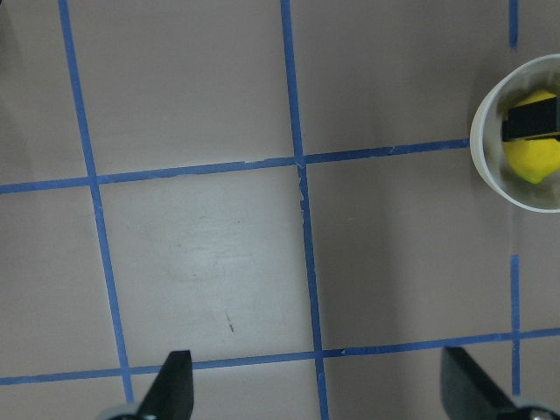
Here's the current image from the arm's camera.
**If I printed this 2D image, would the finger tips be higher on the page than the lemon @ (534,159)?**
no

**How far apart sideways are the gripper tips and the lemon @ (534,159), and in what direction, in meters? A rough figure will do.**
right 0.25 meters

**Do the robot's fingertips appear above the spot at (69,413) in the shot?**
yes

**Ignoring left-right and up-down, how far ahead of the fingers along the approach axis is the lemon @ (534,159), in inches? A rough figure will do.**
11 inches

